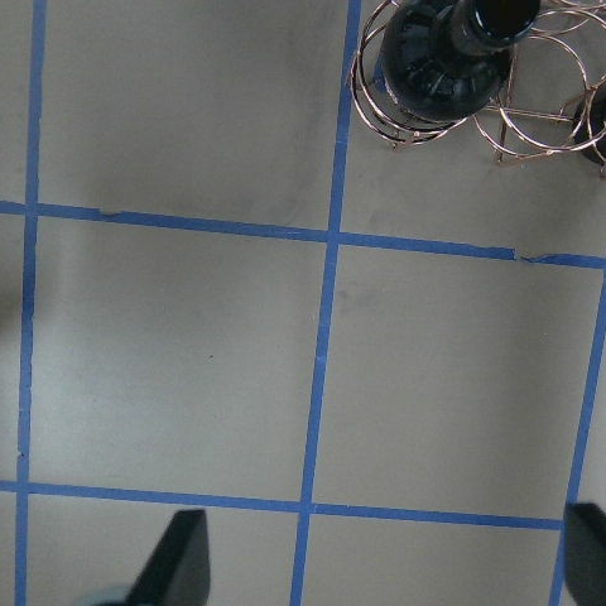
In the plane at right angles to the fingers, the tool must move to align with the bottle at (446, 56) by 39 millimeters right and 165 millimeters up.
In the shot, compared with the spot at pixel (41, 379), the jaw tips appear lower.
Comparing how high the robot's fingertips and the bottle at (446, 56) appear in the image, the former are lower.
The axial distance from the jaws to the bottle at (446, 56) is 134 millimeters.
